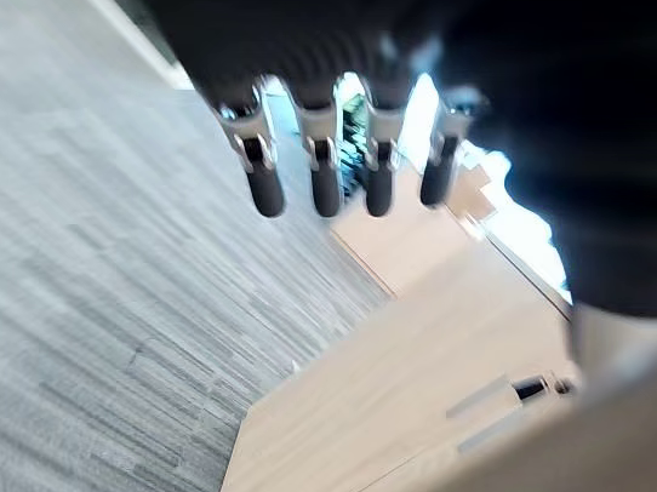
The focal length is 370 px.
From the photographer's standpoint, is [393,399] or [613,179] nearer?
[613,179]

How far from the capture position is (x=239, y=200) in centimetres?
189.9

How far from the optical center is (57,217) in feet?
3.36

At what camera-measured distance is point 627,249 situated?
9.7 cm

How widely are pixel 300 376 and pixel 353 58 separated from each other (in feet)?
2.79

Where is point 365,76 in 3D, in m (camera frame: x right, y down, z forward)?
(0.008, -0.033, 0.073)

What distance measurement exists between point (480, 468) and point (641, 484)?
0.15 m

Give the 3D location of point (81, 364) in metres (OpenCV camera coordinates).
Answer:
(-0.526, 0.255, 0.835)

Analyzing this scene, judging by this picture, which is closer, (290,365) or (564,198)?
(564,198)

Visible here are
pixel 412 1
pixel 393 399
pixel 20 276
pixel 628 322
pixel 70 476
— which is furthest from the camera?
pixel 20 276

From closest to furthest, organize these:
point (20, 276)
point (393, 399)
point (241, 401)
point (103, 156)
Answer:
point (393, 399)
point (20, 276)
point (241, 401)
point (103, 156)

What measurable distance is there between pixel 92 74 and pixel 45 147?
580 millimetres

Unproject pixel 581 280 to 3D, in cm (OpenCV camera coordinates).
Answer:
(8.4, 1.1, 11.5)

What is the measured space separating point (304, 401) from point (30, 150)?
40.01 inches

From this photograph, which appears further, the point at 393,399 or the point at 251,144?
the point at 393,399

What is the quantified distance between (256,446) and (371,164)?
30.70 inches

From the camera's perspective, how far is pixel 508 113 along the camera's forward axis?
68 mm

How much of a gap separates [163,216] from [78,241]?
354 millimetres

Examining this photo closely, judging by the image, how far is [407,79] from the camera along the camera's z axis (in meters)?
0.07

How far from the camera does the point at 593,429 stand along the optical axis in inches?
13.76

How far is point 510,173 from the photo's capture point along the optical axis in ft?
0.26

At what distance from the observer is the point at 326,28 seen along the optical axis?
0.06 m

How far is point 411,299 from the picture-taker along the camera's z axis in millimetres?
760
